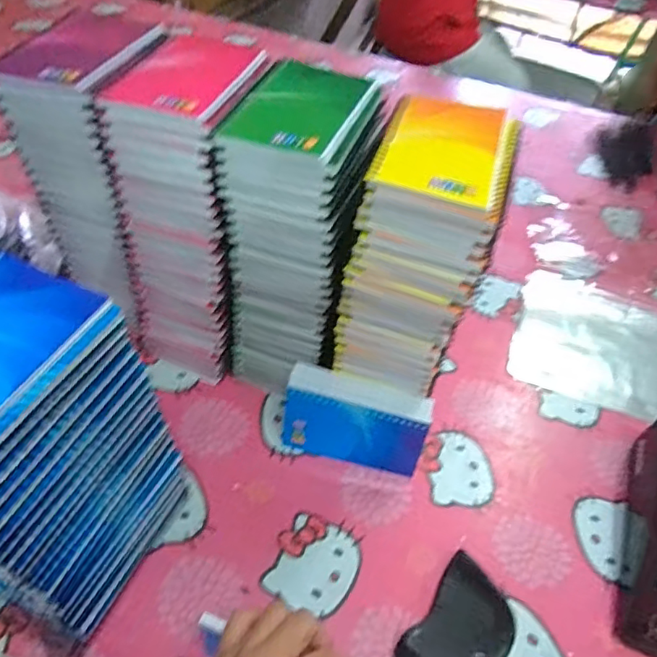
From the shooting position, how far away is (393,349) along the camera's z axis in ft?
1.52

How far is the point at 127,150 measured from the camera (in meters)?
0.42

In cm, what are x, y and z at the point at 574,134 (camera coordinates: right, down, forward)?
(44.7, -35.2, 99.2)

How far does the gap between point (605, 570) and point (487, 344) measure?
0.851ft

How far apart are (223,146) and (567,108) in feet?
2.98

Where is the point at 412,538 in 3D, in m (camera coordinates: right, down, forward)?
(0.076, 0.188, 0.489)

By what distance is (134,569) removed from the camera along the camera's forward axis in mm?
448

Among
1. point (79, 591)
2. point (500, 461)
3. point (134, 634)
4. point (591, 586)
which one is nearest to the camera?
point (79, 591)

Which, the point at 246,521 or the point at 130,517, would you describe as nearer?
the point at 130,517

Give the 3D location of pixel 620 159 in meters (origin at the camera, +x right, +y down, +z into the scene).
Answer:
(0.499, -0.289, 0.933)

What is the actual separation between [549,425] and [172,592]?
40.0cm

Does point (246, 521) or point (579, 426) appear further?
point (579, 426)

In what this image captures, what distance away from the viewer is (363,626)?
1.445 feet

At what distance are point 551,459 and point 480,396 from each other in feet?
0.31

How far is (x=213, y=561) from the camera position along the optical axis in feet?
1.53

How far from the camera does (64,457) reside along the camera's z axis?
310 mm

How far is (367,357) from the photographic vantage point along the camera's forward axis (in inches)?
18.83

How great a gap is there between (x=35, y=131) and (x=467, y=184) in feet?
1.14

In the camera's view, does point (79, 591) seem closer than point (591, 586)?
Yes

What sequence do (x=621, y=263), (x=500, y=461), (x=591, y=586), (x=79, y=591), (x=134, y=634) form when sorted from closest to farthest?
(x=79, y=591)
(x=134, y=634)
(x=591, y=586)
(x=500, y=461)
(x=621, y=263)

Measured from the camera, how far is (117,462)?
0.36 metres

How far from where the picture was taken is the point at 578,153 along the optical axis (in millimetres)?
953

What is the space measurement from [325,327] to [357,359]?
0.04 metres
